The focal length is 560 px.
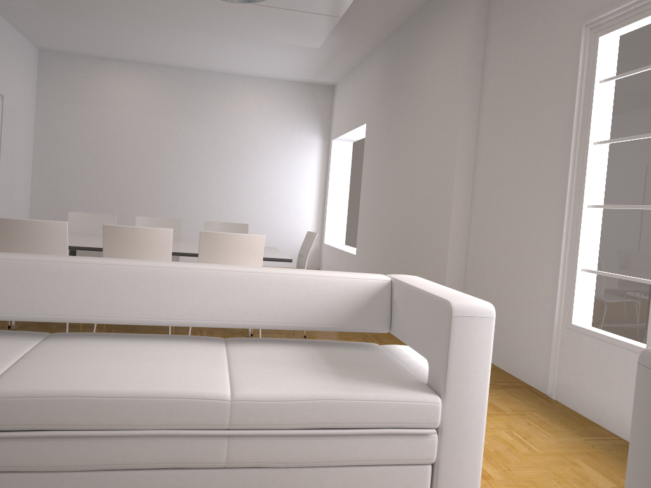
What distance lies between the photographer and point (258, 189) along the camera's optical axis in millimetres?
10505

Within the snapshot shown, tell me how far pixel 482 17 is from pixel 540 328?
2.85m

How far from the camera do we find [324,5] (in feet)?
19.8

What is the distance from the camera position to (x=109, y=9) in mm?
6716

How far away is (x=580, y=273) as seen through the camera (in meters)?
3.65

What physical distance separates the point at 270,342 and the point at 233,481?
749 millimetres

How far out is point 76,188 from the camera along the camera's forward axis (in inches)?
388

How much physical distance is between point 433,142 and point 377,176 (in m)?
1.88

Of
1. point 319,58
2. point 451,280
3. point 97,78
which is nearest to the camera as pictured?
point 451,280

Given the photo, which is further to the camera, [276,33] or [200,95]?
[200,95]

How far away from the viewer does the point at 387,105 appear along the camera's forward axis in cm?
728

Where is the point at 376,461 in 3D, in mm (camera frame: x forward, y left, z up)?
(1976, -177, -805)

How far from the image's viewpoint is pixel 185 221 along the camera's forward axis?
33.7 ft

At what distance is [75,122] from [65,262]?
330 inches

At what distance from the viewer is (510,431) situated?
3.13 meters

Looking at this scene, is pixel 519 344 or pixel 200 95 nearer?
pixel 519 344

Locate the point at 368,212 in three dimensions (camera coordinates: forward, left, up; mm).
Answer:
(7805, -594, 272)

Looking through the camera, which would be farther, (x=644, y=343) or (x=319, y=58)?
(x=319, y=58)

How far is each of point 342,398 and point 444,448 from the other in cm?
44

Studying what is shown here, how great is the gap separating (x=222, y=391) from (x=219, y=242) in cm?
229

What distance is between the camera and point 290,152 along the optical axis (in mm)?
10586

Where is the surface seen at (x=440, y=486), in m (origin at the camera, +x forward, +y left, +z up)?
(2.04, -0.42, -0.92)

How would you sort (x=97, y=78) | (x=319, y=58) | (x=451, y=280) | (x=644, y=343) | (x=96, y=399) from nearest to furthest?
(x=96, y=399)
(x=644, y=343)
(x=451, y=280)
(x=319, y=58)
(x=97, y=78)
